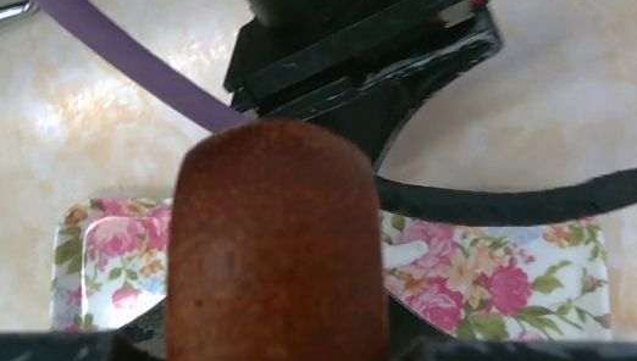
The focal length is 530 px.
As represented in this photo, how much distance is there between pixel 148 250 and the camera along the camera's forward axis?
30.2 centimetres

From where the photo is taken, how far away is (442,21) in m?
0.177

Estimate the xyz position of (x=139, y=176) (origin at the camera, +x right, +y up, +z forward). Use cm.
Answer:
(-10.6, 0.3, 31.0)

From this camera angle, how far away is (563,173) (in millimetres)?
295

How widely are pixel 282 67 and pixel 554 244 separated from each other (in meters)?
0.192

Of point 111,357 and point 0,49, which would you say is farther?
point 0,49

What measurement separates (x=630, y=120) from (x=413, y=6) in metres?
0.192

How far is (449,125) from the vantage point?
0.987ft

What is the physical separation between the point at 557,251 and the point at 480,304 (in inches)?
1.99

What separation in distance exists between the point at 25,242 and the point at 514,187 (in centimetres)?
28.7

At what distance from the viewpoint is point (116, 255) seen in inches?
12.00

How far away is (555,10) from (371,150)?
0.161 metres

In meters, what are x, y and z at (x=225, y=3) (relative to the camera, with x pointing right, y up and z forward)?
(-0.057, 0.108, 0.316)

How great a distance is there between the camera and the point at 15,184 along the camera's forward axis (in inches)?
12.38

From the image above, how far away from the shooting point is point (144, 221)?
0.304 metres

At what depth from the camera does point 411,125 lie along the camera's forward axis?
0.992 feet

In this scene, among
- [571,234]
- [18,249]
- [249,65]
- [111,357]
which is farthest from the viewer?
[18,249]

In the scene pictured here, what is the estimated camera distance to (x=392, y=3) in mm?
171

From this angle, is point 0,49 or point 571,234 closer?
point 571,234

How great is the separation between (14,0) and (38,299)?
7.37 inches

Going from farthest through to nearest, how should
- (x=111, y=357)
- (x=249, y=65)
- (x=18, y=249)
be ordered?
(x=18, y=249), (x=249, y=65), (x=111, y=357)

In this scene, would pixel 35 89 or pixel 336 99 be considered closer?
pixel 336 99

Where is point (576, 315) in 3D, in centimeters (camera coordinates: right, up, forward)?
(13.6, -7.1, 28.4)
